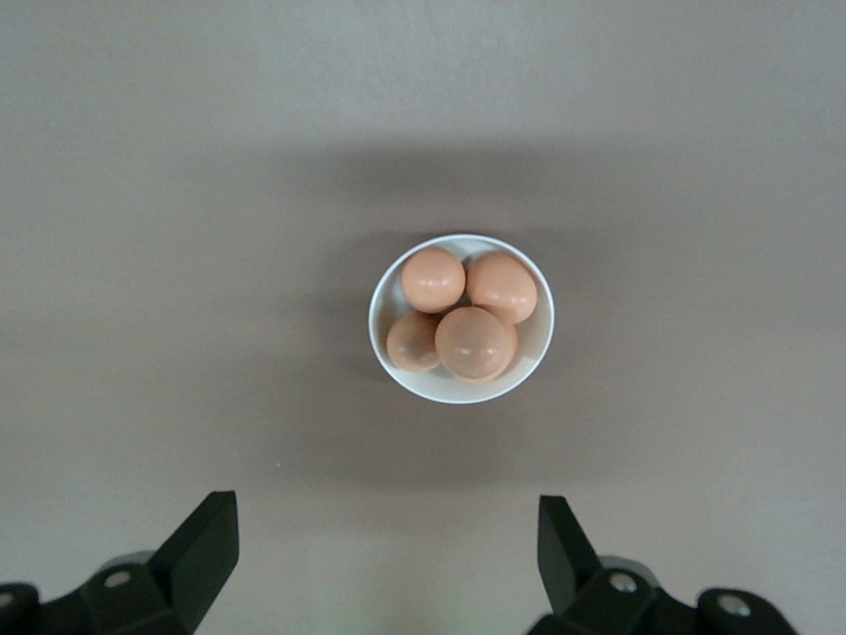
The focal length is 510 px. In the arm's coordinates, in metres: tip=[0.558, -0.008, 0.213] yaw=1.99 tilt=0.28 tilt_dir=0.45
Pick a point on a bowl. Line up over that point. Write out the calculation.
Bowl: at (436, 384)
Where the gripper would land: (404, 297)
Offset right in the picture ≈ 0.021 m
Offset up in the picture ≈ -0.062 m
Picture right, in the arm's axes = (cos(yaw), sin(yaw)) = (cos(1.99), sin(1.99)) = (-0.407, 0.913)
Picture up, in the arm's axes = (-sin(yaw), cos(yaw)) = (-0.913, -0.407)
Move = offset right × picture right + offset up × picture up = 0.021 × (-0.407, 0.913) + (-0.062) × (-0.913, -0.407) = (0.048, 0.044) m
Goal = tip + move = (0.558, -0.008) + (0.048, 0.044) = (0.606, 0.036) m
Distance to move = √(0.048² + 0.044²) = 0.065 m
Lined up already (within 0.02 m)? 0.065 ≥ 0.02, so no
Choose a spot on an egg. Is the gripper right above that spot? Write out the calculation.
Egg: at (432, 278)
Where the gripper would land: (404, 297)
Offset right in the picture ≈ 0.018 m
Offset up in the picture ≈ 0.021 m
Picture right, in the arm's axes = (cos(yaw), sin(yaw)) = (cos(1.99), sin(1.99)) = (-0.407, 0.913)
Picture up, in the arm's axes = (-sin(yaw), cos(yaw)) = (-0.913, -0.407)
Move = offset right × picture right + offset up × picture up = 0.018 × (-0.407, 0.913) + 0.021 × (-0.913, -0.407) = (-0.026, 0.008) m
Goal = tip + move = (0.558, -0.008) + (-0.026, 0.008) = (0.532, 0.000) m
Distance to move = √((-0.026)² + 0.008²) = 0.027 m
Lined up (within 0.02 m)? 0.027 ≥ 0.02, so no
